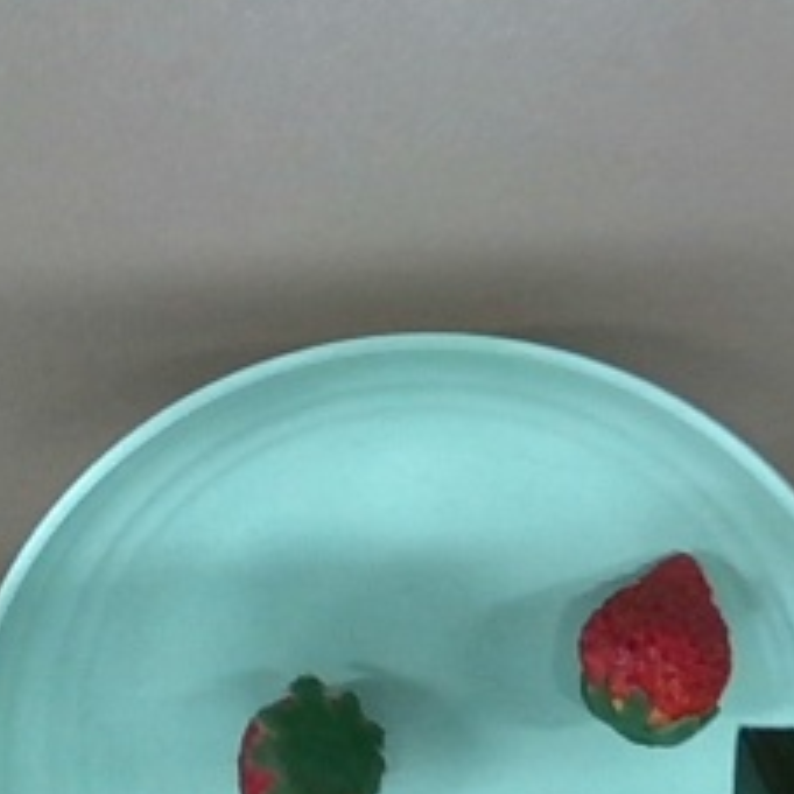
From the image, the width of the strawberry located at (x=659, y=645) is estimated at 0.033 meters.
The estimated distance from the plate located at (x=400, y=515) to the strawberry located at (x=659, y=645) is 0.060 meters.
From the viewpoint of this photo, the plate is 0.293 meters away.
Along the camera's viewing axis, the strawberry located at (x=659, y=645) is 0.274 meters out.
